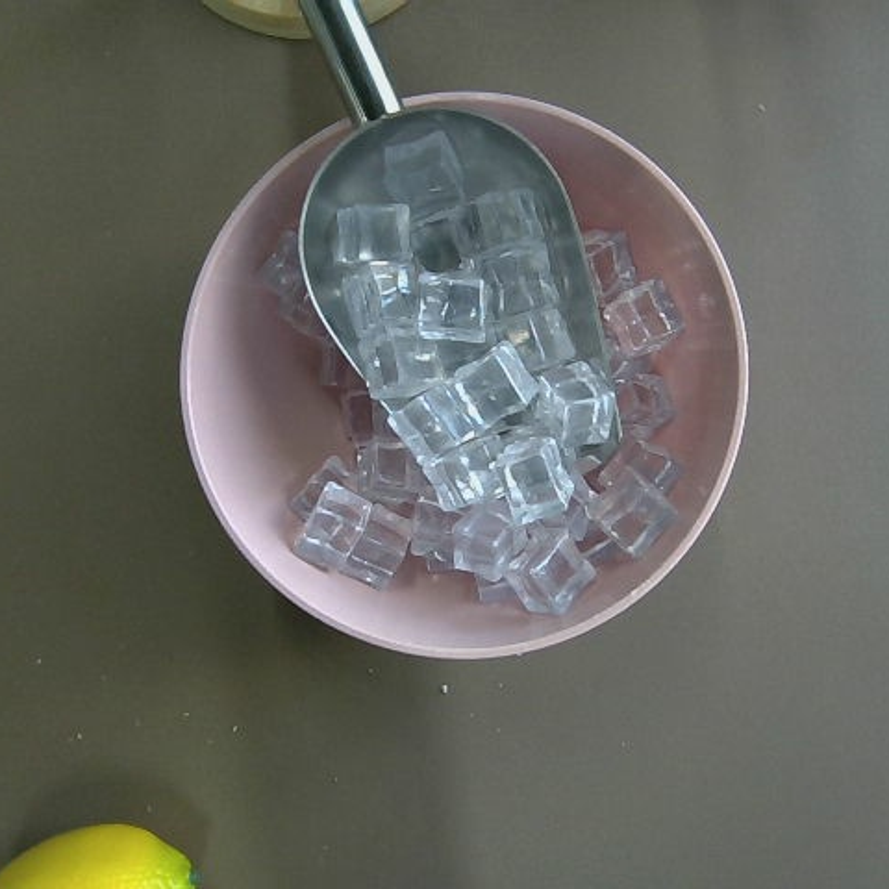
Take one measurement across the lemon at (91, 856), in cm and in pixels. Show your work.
Physical size ≈ 6.7 cm
Edge pixels: (17, 856), (184, 856)
Size in pixels = 184 - 17 = 167 px
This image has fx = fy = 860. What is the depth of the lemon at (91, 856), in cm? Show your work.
Distance = focal length * physical size / size in pixels = 860 * 6.7 / 167 = 34.5 cm
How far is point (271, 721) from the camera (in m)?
0.40
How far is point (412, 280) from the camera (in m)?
0.31
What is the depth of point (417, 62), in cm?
40.8
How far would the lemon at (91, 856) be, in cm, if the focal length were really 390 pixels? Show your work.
Distance = focal length * physical size / size in pixels = 390 * 6.7 / 167 = 15.6 cm
